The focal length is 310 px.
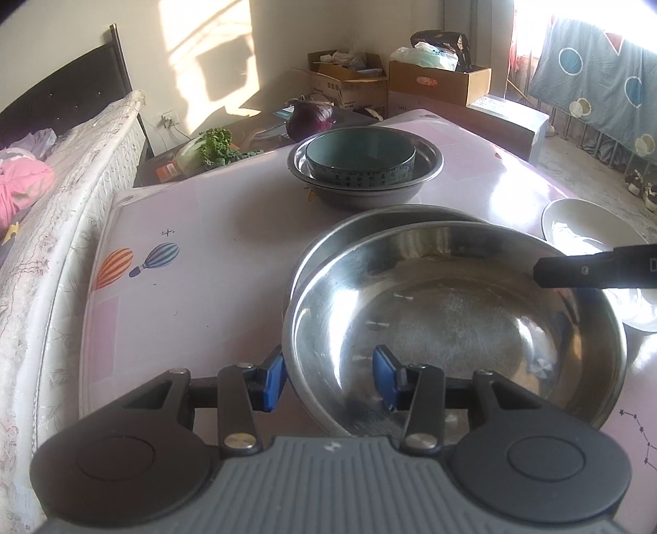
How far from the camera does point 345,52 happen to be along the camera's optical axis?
4.717 ft

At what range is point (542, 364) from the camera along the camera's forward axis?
0.479 feet

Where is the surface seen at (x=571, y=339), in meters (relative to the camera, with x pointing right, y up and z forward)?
(0.143, -0.034, 0.140)

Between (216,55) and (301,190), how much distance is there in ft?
5.142

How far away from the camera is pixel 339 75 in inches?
53.14

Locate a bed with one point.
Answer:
[49,205]

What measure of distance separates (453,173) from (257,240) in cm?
26.6

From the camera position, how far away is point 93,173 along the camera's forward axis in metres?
0.506

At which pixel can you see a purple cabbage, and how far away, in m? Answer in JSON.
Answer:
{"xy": [311, 117], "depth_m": 0.524}

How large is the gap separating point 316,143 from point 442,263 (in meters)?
0.207

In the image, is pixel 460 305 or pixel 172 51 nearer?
pixel 460 305

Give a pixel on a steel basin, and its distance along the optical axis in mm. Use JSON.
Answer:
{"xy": [427, 164], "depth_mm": 296}

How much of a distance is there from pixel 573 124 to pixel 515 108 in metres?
1.394

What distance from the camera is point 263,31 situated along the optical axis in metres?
1.252

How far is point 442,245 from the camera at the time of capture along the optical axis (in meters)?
0.202

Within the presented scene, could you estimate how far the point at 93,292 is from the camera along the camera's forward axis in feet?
0.905

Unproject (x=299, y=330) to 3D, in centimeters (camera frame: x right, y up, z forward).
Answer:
(-1.6, -2.4, 15.4)

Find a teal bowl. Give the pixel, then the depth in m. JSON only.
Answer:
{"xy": [361, 158], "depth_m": 0.321}

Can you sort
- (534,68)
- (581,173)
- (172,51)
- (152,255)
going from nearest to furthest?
(152,255) → (172,51) → (581,173) → (534,68)

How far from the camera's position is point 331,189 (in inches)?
10.96
